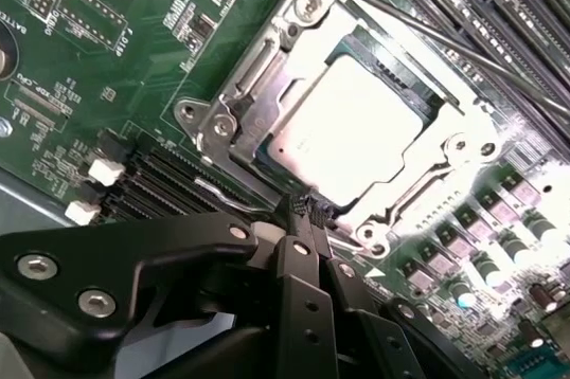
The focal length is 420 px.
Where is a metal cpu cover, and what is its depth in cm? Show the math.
Position in the image: (300, 104)
Opposite edges: (268, 201), (425, 44)
Size in pixels = sqrt((425 - 268)**2 + (201 - 44)**2) = 222 px
True size ~ 7.6 cm
Depth = focal length * true size / size in pixels = 420 * 7.6 / 222 = 14.4 cm
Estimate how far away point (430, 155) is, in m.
0.149
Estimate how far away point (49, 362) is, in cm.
7.0
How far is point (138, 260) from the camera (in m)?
0.087
